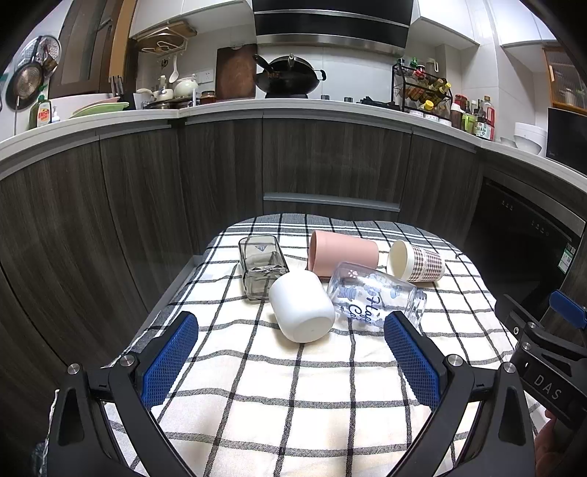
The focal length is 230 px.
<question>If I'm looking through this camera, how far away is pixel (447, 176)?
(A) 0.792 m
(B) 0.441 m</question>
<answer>A</answer>
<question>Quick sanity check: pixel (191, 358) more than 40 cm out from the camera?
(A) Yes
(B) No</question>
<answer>B</answer>
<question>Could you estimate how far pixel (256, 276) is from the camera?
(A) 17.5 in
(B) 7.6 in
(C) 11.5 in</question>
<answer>C</answer>
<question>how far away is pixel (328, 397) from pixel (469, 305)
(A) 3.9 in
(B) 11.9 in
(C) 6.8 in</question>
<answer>B</answer>
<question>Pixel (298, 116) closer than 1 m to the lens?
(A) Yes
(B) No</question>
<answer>A</answer>
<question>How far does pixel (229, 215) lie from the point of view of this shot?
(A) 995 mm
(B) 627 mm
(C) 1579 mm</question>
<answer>A</answer>
